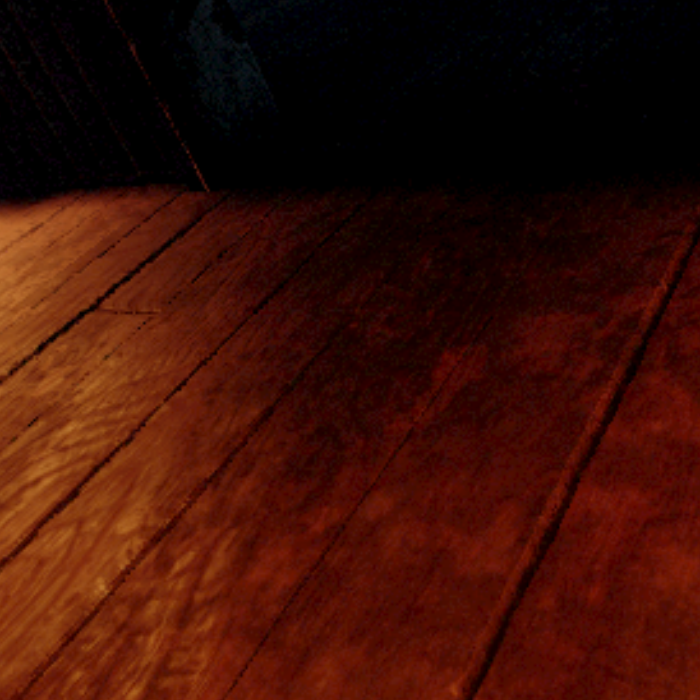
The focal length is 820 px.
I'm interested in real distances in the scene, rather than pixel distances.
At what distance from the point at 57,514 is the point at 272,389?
35 cm

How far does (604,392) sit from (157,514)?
0.61 meters

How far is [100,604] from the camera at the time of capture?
1076mm

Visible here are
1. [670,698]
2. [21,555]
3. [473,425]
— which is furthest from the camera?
[21,555]

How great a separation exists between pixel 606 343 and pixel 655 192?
0.37 meters

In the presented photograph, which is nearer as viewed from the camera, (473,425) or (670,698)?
(670,698)

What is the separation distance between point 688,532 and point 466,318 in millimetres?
503

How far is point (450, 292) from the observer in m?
1.30

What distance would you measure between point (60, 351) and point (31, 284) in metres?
0.46

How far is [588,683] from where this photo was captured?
2.43ft

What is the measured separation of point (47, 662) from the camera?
3.40ft

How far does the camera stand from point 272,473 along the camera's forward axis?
113 centimetres

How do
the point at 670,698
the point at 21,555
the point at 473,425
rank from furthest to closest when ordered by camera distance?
the point at 21,555 > the point at 473,425 > the point at 670,698

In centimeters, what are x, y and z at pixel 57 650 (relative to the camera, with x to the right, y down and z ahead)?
(-33, 34, 105)

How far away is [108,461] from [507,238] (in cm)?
72

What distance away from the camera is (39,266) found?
216cm

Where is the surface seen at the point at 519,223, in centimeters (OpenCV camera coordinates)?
(30, -22, 138)

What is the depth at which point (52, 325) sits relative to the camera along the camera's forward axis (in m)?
1.82

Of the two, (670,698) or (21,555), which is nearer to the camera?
(670,698)

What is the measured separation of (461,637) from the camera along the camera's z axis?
2.71ft

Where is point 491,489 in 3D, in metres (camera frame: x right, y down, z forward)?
(0.16, 0.15, 0.95)

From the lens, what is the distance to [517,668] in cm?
78
